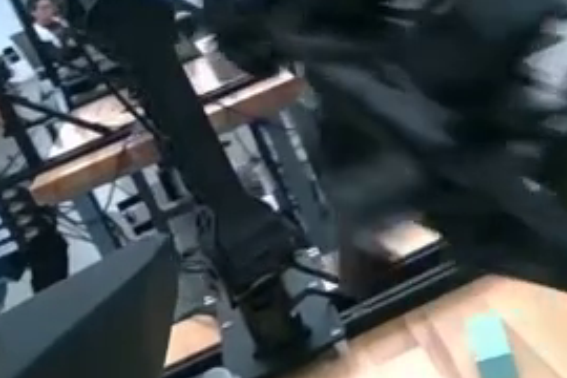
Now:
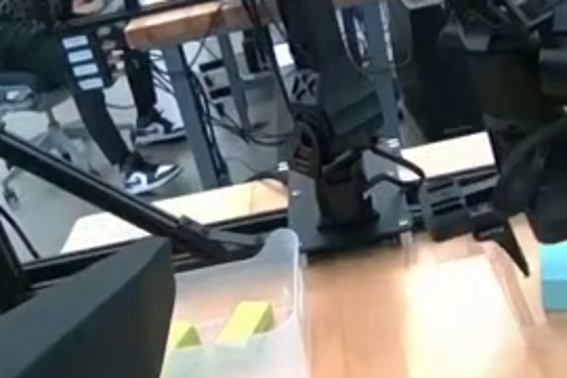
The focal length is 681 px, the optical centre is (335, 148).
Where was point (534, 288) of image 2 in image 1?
[471, 371]
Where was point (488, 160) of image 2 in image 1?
[405, 249]
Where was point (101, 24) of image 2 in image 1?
[6, 187]
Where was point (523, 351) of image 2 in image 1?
out of view
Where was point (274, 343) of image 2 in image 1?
out of view
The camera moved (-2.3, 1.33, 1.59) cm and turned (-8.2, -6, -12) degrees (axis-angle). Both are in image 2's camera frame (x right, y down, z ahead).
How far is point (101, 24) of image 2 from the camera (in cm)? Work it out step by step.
Same point in image 1: (6, 187)
Lens distortion: small
With the camera's turn undone = (6, 187) rotated by (8.2, 6, 12) degrees = (96, 31)
Shift in y = 31 - 24 = 7 px, too small to triangulate
Depth ~ 188.2 cm
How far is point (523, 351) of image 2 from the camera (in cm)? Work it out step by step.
Same point in image 1: out of view, so can't triangulate
Depth ~ 51.5 cm
